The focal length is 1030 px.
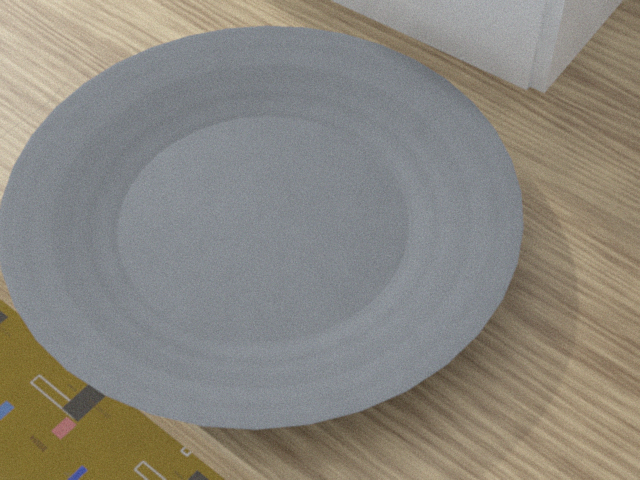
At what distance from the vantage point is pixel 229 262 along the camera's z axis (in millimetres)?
482

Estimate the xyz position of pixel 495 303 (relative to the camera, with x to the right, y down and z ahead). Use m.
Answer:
(0.076, 0.027, 0.446)

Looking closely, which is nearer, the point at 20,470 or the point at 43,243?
the point at 43,243

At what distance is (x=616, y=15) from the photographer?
1.957ft

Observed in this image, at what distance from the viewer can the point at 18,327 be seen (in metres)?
1.260

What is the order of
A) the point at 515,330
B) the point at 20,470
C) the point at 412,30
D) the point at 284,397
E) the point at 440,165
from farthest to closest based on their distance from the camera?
the point at 20,470 > the point at 412,30 > the point at 440,165 > the point at 515,330 > the point at 284,397

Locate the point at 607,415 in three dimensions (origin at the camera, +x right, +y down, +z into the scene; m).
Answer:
(0.121, 0.074, 0.436)

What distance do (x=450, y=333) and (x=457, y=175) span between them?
0.315 ft

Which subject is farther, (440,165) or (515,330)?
(440,165)

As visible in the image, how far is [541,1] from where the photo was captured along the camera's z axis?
513 mm

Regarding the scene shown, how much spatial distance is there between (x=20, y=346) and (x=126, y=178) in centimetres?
79.2

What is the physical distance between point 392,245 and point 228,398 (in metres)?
0.115

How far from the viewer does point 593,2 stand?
0.553 meters

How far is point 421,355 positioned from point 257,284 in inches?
3.42

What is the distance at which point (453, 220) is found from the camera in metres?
0.488

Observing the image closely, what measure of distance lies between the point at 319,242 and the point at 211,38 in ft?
0.459

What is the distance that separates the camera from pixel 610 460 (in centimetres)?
42.3

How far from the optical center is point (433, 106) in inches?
20.75

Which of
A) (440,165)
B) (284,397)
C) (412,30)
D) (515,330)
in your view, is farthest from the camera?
(412,30)

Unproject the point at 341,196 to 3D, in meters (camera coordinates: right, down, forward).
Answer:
(0.011, -0.021, 0.507)

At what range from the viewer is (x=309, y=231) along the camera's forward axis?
1.618ft

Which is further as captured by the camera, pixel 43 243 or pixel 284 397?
pixel 43 243

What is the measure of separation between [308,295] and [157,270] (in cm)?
7.2
